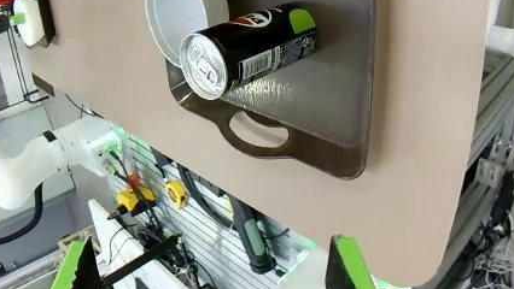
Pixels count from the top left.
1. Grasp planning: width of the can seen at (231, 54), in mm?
49 millimetres
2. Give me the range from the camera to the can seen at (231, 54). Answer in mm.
309 millimetres
